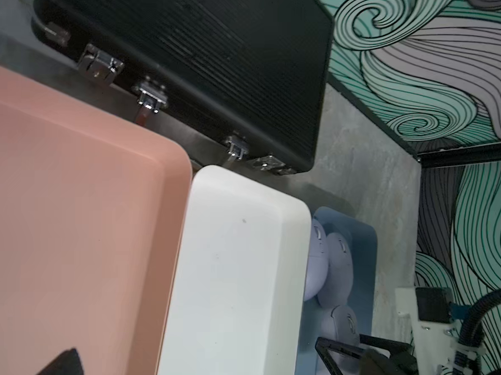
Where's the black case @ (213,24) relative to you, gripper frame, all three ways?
left 0.4 centimeters, up 10.5 centimeters, forward 23.4 centimeters
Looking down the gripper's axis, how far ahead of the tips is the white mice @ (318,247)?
approximately 25.6 centimeters
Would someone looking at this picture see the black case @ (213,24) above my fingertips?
yes
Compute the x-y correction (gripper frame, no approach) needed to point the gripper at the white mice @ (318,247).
right 13.6 centimeters, down 14.3 centimeters
